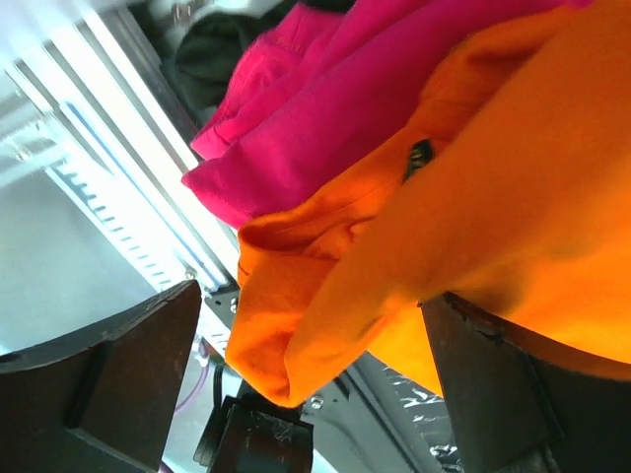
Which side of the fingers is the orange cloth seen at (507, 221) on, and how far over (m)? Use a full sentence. Seen from the wrist camera, the orange cloth seen at (507, 221) is offset from the fingertips by 0.048m right.
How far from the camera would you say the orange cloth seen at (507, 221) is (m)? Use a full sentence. The orange cloth seen at (507, 221) sits 0.093m from the camera.
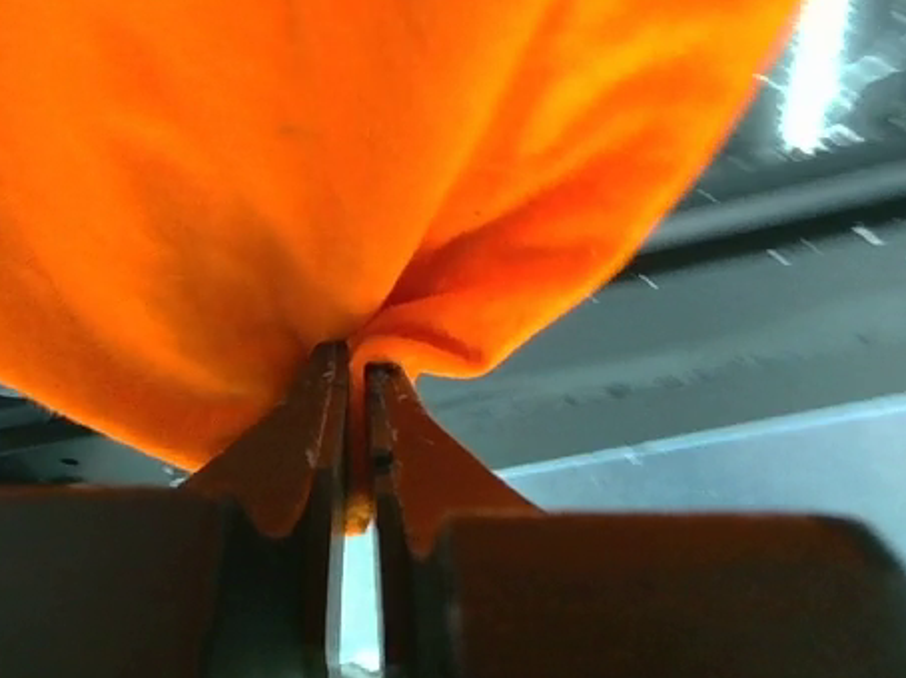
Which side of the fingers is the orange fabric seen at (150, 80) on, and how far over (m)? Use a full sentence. Seen from the wrist camera, the orange fabric seen at (150, 80) is offset from the fingertips by 0.039m left.
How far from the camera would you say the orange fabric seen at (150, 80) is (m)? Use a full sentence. The orange fabric seen at (150, 80) sits 0.143m from the camera.
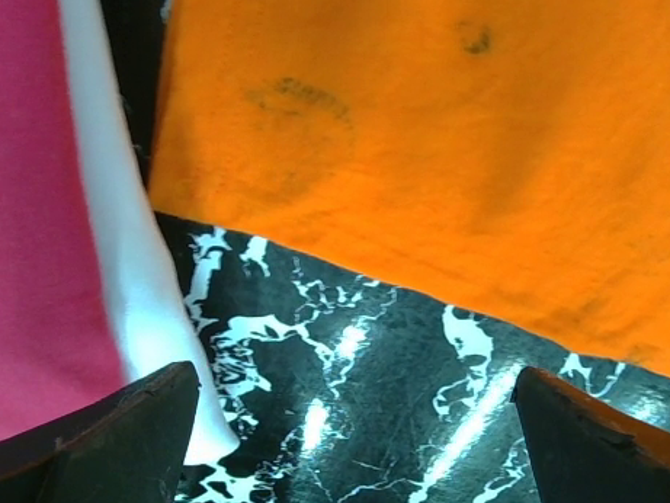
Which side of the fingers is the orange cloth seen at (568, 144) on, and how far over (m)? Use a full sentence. Seen from the wrist camera, the orange cloth seen at (568, 144) is offset from the fingertips by 0.061m right.
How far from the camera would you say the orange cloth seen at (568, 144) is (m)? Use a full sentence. The orange cloth seen at (568, 144) sits 0.164m from the camera.
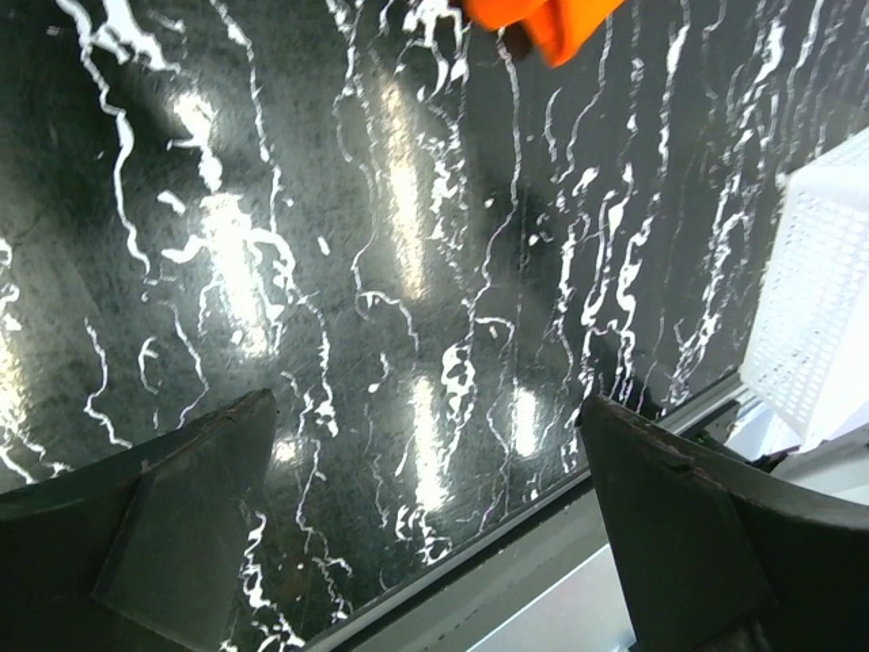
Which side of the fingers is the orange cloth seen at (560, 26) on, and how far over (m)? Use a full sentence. Seen from the wrist camera, the orange cloth seen at (560, 26) is offset from the fingertips by 0.055m right.
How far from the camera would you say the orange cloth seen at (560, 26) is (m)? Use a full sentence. The orange cloth seen at (560, 26) sits 0.232m from the camera.
